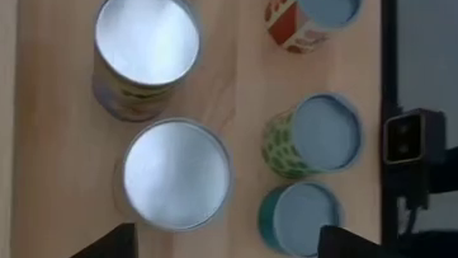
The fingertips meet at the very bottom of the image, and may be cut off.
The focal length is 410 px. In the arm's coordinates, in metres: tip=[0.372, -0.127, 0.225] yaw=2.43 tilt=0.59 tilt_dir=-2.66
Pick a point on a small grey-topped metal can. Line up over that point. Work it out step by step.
Small grey-topped metal can: at (174, 173)
Going straight down, the gripper lands at: (142, 253)
Error right in the image ≈ 0.006 m
Error up in the image ≈ 0.046 m
Image right, in the arm's axes = (cos(yaw), sin(yaw)) = (cos(2.43), sin(2.43)) = (-0.757, 0.653)
Image up, in the arm's axes = (-sin(yaw), cos(yaw)) = (-0.653, -0.757)
Move = error right × image right + error up × image up = 0.006 × (-0.757, 0.653) + 0.046 × (-0.653, -0.757) = (-0.035, -0.031) m
Target = tip + move = (0.372, -0.127) + (-0.035, -0.031) = (0.337, -0.158) m
Distance to move = √((-0.035)² + (-0.031)²) = 0.047 m
Lined up to begin with (within 0.02 m)? 0.047 ≥ 0.02, so no
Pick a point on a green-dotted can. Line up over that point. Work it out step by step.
Green-dotted can: at (312, 134)
Going straight down, the gripper lands at: (142, 253)
Error right in the image ≈ 0.122 m
Error up in the image ≈ 0.091 m
Image right, in the arm's axes = (cos(yaw), sin(yaw)) = (cos(2.43), sin(2.43)) = (-0.757, 0.653)
Image up, in the arm's axes = (-sin(yaw), cos(yaw)) = (-0.653, -0.757)
Move = error right × image right + error up × image up = 0.122 × (-0.757, 0.653) + 0.091 × (-0.653, -0.757) = (-0.152, 0.011) m
Target = tip + move = (0.372, -0.127) + (-0.152, 0.011) = (0.220, -0.116) m
Distance to move = √((-0.152)² + 0.011²) = 0.152 m
Lined up to begin with (within 0.02 m)? 0.152 ≥ 0.02, so no
